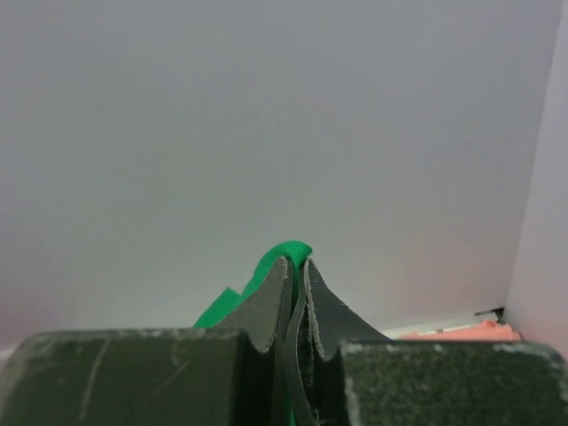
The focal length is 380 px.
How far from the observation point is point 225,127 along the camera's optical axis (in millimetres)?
565

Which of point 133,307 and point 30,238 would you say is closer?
point 30,238

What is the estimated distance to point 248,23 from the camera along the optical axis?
0.483 m

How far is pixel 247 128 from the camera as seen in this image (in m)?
0.566

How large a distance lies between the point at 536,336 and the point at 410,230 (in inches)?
12.22

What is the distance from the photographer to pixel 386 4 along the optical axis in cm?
46.8

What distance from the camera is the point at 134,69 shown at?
1.694 feet

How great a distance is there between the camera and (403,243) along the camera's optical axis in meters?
0.696

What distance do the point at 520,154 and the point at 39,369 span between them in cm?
69.4

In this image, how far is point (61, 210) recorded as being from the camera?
64.9 cm

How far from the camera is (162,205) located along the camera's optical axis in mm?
644

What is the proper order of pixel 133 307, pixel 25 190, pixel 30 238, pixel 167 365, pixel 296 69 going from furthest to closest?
pixel 133 307 > pixel 30 238 > pixel 25 190 > pixel 296 69 > pixel 167 365

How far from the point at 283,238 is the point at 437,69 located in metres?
0.367

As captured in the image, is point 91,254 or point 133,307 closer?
point 91,254

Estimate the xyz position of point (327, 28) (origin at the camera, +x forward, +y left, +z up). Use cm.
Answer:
(48.5, -5.6, 23.7)

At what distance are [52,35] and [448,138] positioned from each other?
0.566 meters

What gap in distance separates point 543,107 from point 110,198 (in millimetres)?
694

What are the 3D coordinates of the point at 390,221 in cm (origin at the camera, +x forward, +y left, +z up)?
(66.5, -19.0, -1.5)

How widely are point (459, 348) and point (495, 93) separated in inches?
23.91

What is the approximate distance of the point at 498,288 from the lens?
768 millimetres

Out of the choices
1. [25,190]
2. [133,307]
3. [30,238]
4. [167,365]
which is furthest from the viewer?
[133,307]

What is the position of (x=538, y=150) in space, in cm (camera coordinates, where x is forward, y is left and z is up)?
(58.1, -40.4, 9.9)

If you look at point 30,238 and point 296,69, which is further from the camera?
point 30,238
